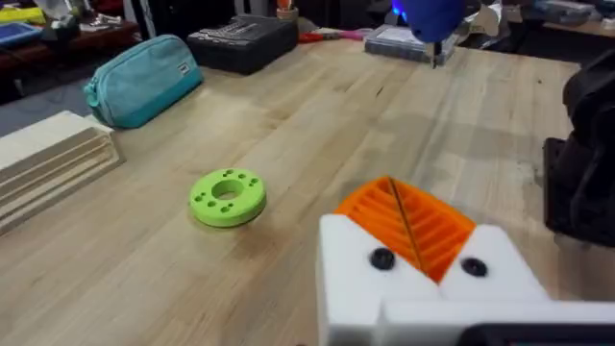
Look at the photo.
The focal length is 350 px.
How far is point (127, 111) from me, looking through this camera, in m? 0.555 m
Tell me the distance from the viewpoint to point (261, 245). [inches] 14.7 in
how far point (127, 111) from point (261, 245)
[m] 0.345 m
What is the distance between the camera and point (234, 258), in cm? 36.2 cm
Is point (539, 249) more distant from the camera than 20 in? no
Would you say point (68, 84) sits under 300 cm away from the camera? yes
